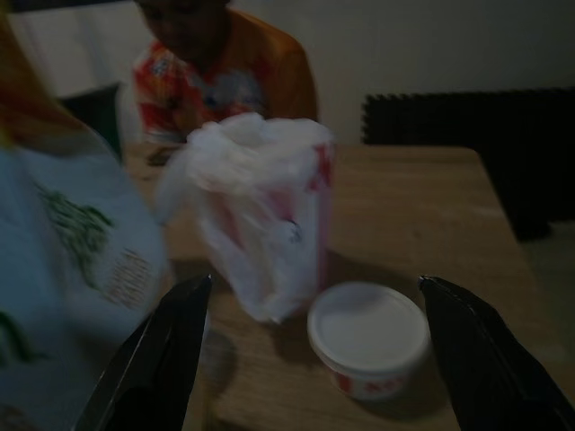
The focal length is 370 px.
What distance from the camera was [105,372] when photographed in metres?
0.069

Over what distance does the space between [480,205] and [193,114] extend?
2.092 ft

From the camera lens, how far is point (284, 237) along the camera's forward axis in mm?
262

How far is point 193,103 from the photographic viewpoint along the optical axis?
0.829m

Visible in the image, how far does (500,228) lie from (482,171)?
16.3 cm

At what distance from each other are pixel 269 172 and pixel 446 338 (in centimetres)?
17.6

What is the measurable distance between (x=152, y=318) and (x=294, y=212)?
0.183m

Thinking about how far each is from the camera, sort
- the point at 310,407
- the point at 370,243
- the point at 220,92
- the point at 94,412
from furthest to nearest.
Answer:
the point at 220,92 > the point at 370,243 > the point at 310,407 > the point at 94,412

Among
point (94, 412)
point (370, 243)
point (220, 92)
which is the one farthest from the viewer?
point (220, 92)

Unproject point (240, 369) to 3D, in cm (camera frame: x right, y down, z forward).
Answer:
(-3.7, 12.3, 28.4)

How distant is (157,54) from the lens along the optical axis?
2.696 ft

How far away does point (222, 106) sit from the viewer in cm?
81.6

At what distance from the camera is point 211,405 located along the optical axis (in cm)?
26.0

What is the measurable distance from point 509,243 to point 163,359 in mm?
387

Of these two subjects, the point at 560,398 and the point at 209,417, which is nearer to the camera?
the point at 560,398

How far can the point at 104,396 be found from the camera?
0.064 meters

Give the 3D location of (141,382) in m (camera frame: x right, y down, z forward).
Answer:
(-0.027, 0.031, 0.066)

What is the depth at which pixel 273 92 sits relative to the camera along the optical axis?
2.601 feet

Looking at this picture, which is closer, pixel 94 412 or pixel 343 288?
pixel 94 412

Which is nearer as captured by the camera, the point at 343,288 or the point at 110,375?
the point at 110,375

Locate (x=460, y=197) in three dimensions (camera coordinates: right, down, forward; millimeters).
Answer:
(218, -17, 458)

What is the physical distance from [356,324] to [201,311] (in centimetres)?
17.4

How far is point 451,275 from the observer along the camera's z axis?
344 mm
